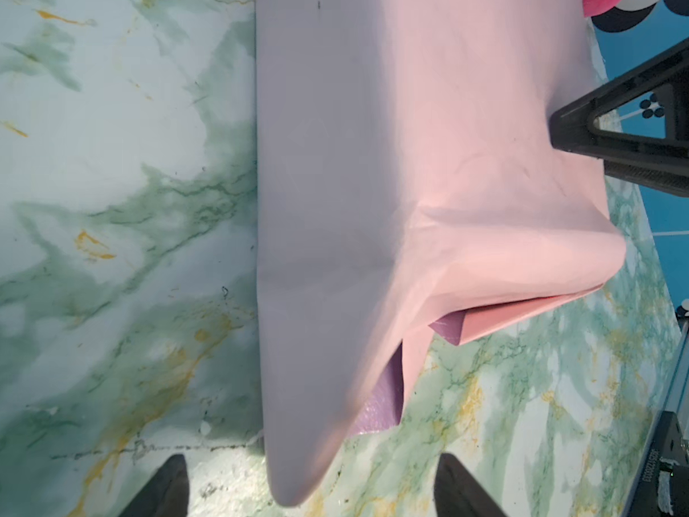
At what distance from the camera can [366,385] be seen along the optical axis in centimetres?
10.2

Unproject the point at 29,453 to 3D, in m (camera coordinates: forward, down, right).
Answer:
(0.098, 0.050, -0.087)

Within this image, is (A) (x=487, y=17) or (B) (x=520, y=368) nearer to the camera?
(A) (x=487, y=17)

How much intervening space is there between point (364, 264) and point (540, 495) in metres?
0.254

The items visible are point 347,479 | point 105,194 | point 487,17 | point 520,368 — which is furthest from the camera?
point 520,368

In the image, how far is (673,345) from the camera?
550 mm

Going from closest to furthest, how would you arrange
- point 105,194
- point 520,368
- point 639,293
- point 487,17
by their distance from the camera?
1. point 105,194
2. point 487,17
3. point 520,368
4. point 639,293

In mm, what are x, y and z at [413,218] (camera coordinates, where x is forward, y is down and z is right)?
(98, -9, 17)

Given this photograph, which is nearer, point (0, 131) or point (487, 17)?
point (0, 131)

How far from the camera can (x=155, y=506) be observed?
73 millimetres

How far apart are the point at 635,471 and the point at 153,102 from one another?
1.597 ft

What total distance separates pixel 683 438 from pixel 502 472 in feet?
1.182

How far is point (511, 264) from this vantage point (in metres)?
0.125

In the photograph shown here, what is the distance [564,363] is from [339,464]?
23.6cm

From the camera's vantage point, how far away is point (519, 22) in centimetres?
16.0

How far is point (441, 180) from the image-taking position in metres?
0.108

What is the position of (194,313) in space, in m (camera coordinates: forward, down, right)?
(0.134, 0.018, -0.054)

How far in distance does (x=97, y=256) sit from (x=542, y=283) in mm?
152

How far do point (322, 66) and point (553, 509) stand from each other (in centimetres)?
30.7

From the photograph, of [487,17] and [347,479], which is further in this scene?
[347,479]

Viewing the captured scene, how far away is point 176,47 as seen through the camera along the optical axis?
14.3 cm

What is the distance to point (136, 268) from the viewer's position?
0.402ft

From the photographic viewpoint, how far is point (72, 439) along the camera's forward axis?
105 mm
